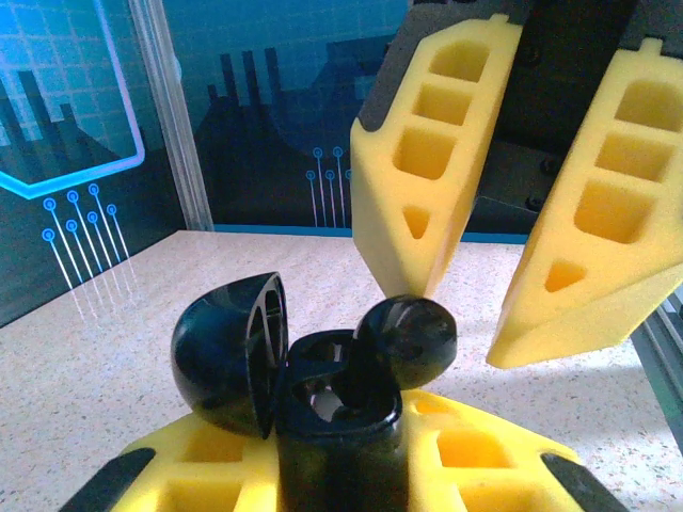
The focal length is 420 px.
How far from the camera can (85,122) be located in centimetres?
62.1

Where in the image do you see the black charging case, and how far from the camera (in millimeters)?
(339,421), 59 millimeters

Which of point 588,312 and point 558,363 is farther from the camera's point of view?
point 558,363

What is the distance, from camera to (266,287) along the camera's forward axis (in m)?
0.079

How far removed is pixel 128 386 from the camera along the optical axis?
1.287ft

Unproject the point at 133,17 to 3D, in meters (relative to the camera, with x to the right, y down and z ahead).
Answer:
(-0.347, -0.398, 0.688)

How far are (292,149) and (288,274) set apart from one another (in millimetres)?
255

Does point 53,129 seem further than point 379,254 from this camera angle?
Yes

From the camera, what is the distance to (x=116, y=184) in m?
0.675

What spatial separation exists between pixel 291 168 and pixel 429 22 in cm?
66.6

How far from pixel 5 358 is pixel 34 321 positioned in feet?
0.266

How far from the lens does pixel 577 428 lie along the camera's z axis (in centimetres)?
29.9

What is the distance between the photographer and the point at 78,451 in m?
0.325

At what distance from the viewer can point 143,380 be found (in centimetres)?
39.8

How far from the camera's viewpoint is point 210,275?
23.75 inches

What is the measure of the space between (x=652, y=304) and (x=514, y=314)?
27mm

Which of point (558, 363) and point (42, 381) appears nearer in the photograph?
point (558, 363)

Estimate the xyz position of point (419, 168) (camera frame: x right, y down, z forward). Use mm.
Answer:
(16, -18, 87)
